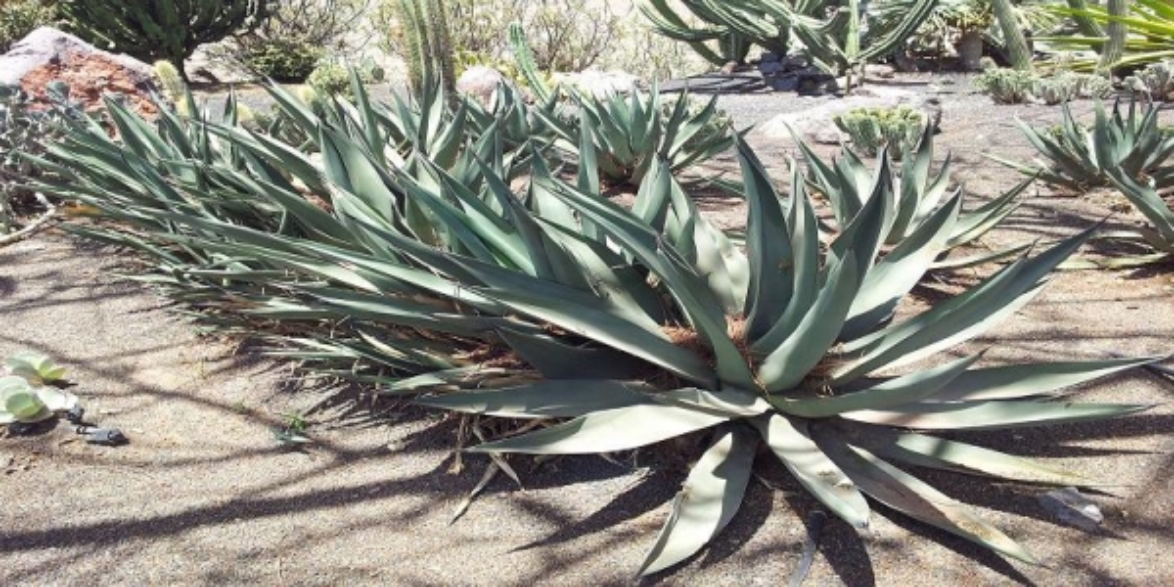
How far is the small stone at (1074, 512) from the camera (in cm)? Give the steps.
Endpoints: (1042, 492), (1101, 527)
Actual size ≈ 13.4 cm
Size in pixels = √((1101 - 1042)² + (527 - 492)²) = 69 px
Focal length ≈ 980 px
Depth = focal length · actual size / size in pixels = 980 · 13.4 / 69 = 190.3 cm
